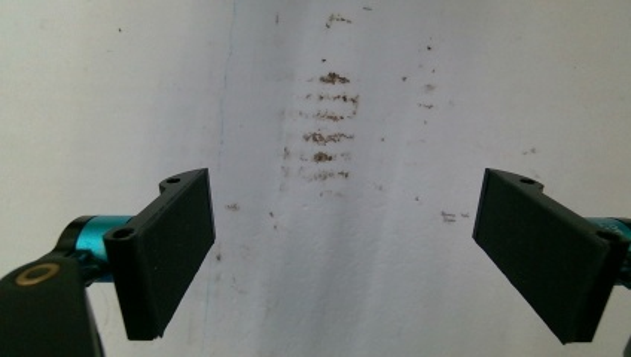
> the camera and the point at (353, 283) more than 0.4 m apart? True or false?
False.
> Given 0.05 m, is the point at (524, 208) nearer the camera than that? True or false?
False.
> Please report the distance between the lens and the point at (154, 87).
0.189 m.
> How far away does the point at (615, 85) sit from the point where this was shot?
0.179 m.
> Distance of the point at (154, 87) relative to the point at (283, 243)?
0.119 m.
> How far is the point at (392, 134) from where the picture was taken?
0.185 m.
